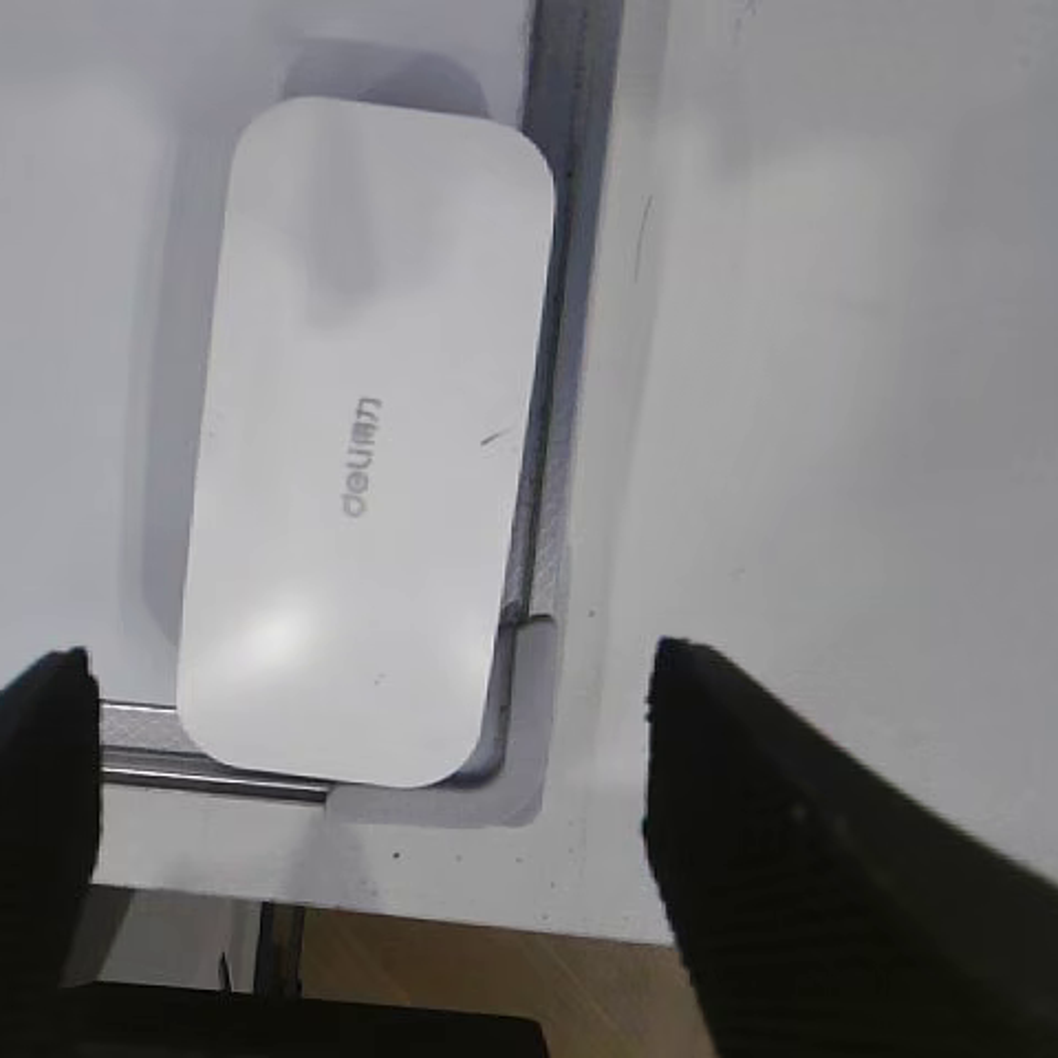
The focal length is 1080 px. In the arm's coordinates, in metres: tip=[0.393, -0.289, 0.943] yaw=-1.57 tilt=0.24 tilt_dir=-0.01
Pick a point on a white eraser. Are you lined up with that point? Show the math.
White eraser: at (364, 466)
Spot straight below the gripper: (359, 537)
Gap right in the image ≈ 0.001 m
Gap up in the image ≈ 0.014 m
Image right, in the arm's axes = (cos(yaw), sin(yaw)) = (cos(-1.57), sin(-1.57)) = (0.001, -1.000)
Image up, in the arm's axes = (-sin(yaw), cos(yaw)) = (1.000, 0.001)
Move = gap right × image right + gap up × image up = 0.001 × (0.001, -1.000) + 0.014 × (1.000, 0.001) = (0.014, -0.001) m
Goal = tip + move = (0.393, -0.289) + (0.014, -0.001) = (0.407, -0.290) m
Distance to move = √(0.014² + (-0.001)²) = 0.014 m
Lined up (within 0.02 m)? 0.014 < 0.02, so yes
